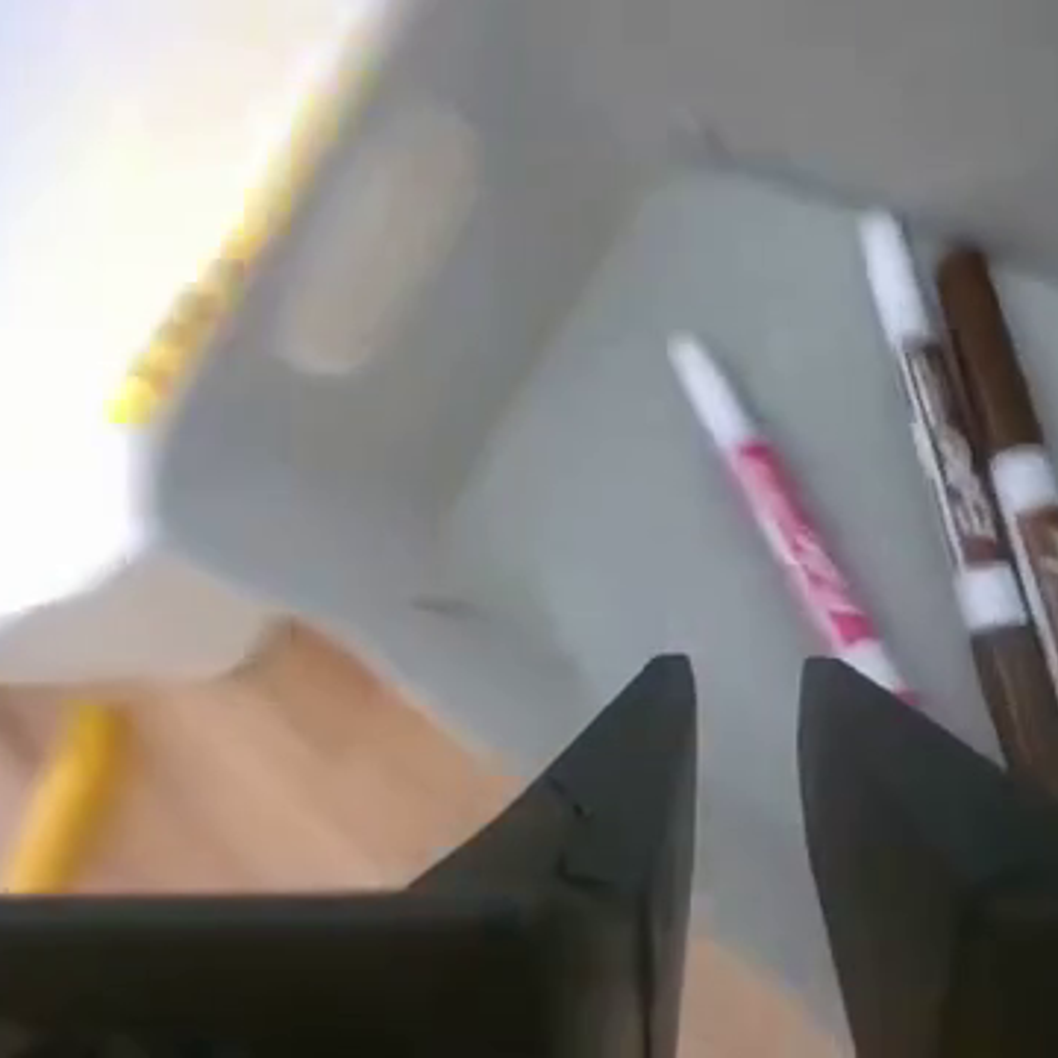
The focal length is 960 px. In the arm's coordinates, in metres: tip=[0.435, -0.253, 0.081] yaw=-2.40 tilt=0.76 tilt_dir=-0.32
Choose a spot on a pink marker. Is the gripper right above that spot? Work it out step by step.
Pink marker: pixel (789, 545)
Spot straight below the gripper: (902, 746)
Offset right in the picture ~ -0.019 m
Offset up in the picture ~ 0.040 m
Picture right, in the arm's axes = (cos(yaw), sin(yaw)) = (cos(-2.40), sin(-2.40)) = (-0.737, -0.675)
Picture up, in the arm's axes = (-sin(yaw), cos(yaw)) = (0.675, -0.737)
Move = offset right * picture right + offset up * picture up = -0.019 * (-0.737, -0.675) + 0.040 * (0.675, -0.737) = (0.041, -0.017) m
New position = tip + move = (0.435, -0.253) + (0.041, -0.017) = (0.476, -0.270) m
Distance to move = sqrt(0.041**2 + (-0.017)**2) = 0.044 m
Lined up (within 0.02 m)? 0.044 >= 0.02, so no
